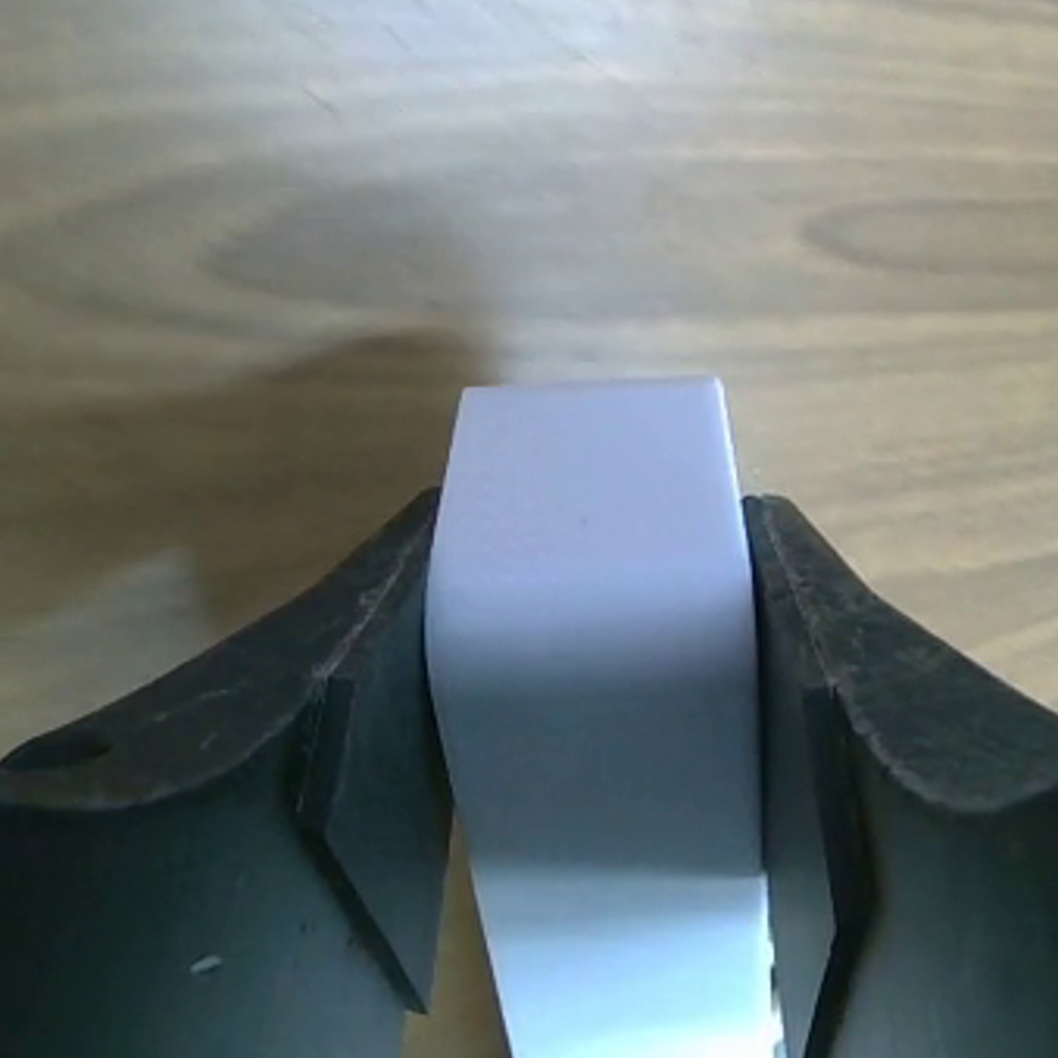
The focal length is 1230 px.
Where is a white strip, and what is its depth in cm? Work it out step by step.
Pixel: (591, 578)
Opposite edges: (447, 761), (755, 741)
Size in pixels = sqrt((755 - 447)^2 + (761 - 741)^2) = 309 px
True size: about 3.0 cm
Depth = focal length * true size / size in pixels = 1230 * 3.0 / 309 = 11.9 cm
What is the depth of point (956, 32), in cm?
20.5
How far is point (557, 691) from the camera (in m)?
0.114
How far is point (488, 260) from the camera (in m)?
0.166
